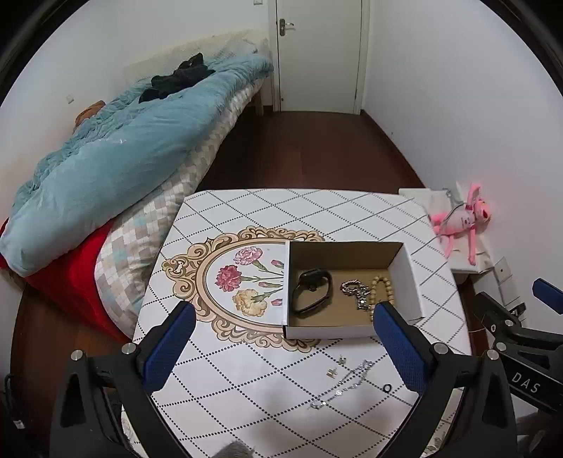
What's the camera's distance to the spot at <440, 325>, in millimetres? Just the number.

270

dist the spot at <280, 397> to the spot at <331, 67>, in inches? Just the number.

93.3

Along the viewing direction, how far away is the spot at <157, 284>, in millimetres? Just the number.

333

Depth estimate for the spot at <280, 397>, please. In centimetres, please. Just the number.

22.9

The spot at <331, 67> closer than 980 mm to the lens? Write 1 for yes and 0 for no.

0

